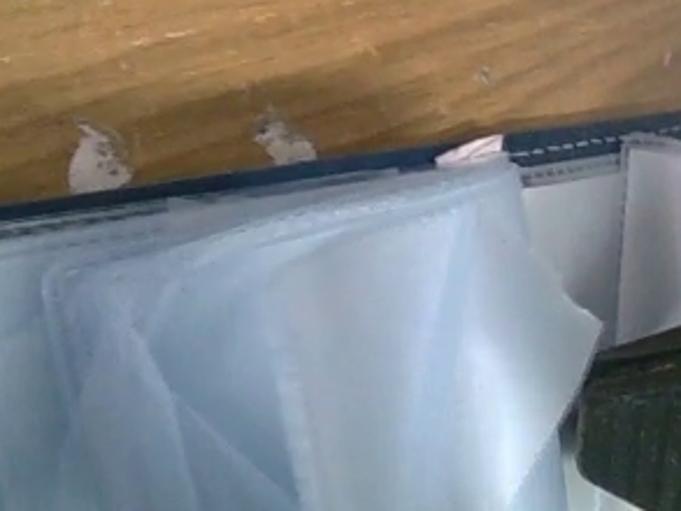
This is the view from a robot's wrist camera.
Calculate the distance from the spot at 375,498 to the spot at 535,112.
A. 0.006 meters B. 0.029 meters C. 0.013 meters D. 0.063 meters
D.
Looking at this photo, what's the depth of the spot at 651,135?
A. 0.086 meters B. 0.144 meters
B.
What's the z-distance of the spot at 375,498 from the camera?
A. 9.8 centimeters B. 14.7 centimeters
A.
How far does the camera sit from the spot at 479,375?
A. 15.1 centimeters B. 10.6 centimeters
B.
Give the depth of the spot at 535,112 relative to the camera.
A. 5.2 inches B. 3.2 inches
A.
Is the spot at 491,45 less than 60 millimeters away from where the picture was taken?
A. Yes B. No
B.
